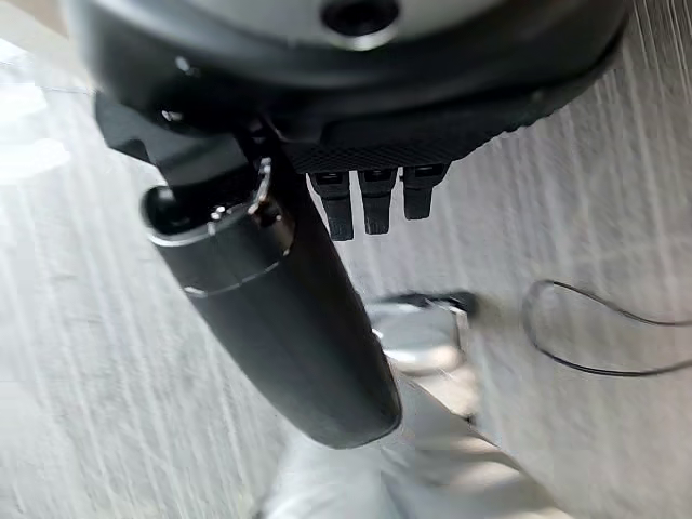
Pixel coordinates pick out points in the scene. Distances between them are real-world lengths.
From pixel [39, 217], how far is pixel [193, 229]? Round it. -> About 38 inches
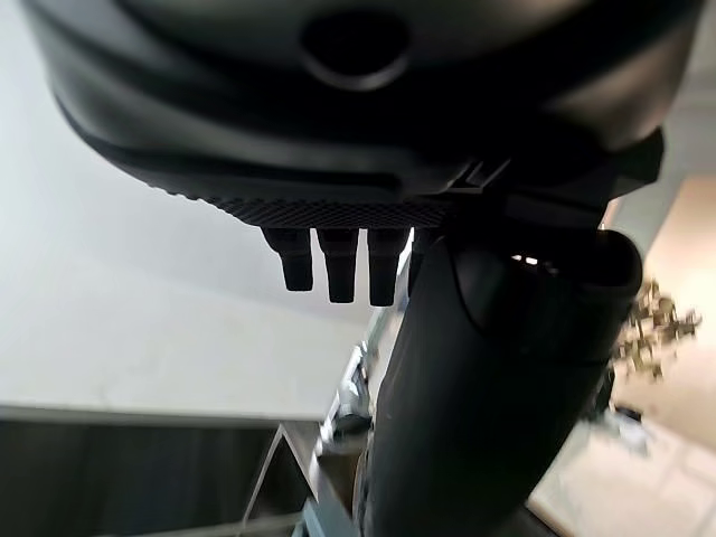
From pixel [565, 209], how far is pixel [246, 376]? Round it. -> About 21 inches
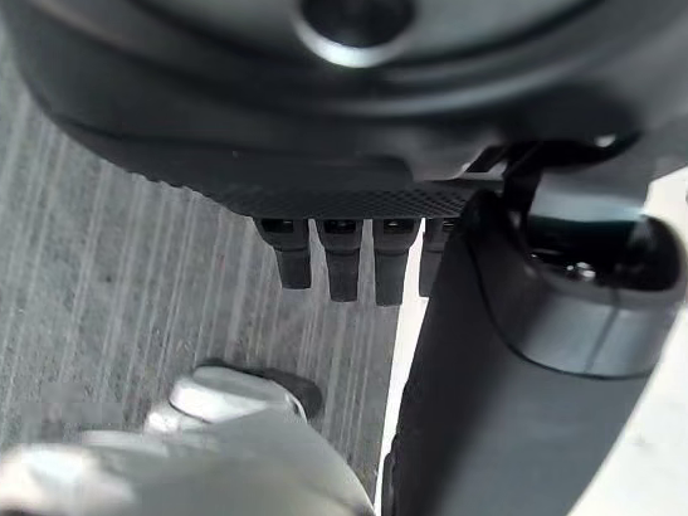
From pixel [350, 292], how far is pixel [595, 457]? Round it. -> About 4 inches
